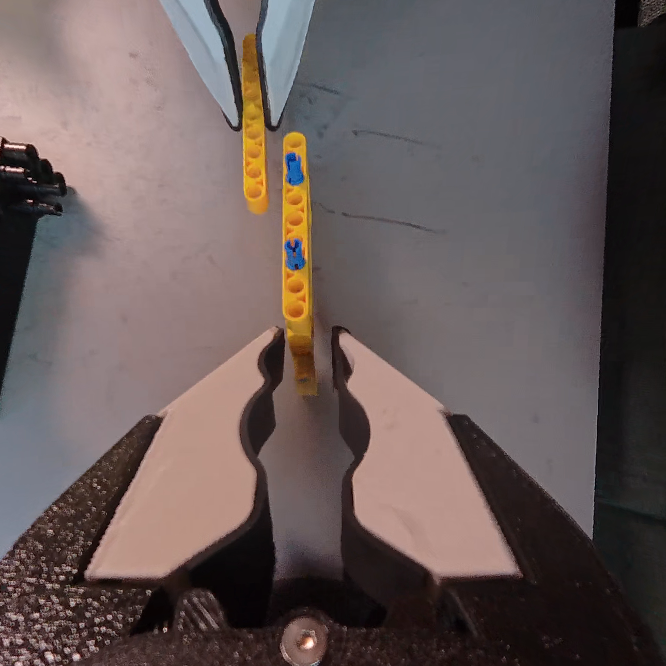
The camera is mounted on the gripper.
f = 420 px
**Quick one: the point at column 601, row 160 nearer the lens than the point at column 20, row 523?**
Nope

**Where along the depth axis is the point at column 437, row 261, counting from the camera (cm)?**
17.4

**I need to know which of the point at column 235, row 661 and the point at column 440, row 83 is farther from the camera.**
point at column 440, row 83

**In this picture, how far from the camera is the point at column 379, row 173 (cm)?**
18.3

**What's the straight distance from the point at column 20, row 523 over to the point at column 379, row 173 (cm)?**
19.7

